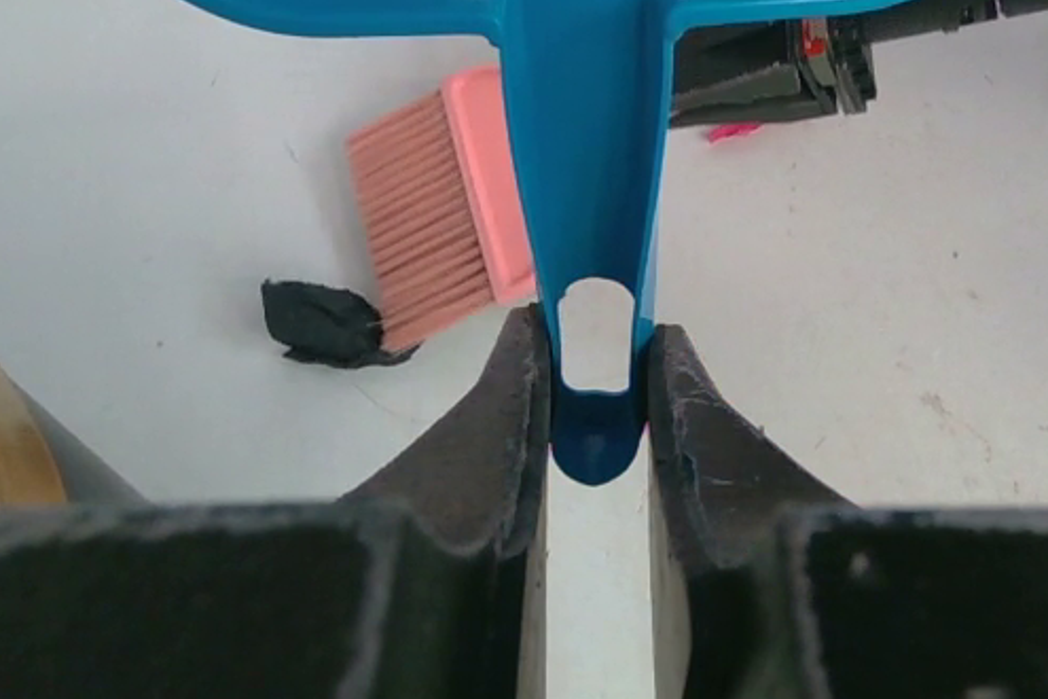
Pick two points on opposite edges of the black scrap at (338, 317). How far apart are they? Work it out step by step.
Physical size ≈ 3.4 cm
Edges: (332, 365), (342, 289)
Apparent size = √((342 - 332)² + (365 - 289)²) = 77 px
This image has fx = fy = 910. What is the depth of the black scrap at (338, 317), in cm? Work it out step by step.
Depth = focal length · physical size / apparent size = 910 · 3.4 / 77 = 40.2 cm
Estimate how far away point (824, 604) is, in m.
0.036
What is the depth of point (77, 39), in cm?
51.7
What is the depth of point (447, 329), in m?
0.436
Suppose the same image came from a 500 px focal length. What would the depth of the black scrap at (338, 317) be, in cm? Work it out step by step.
Depth = focal length · physical size / apparent size = 500 · 3.4 / 77 = 22.1 cm
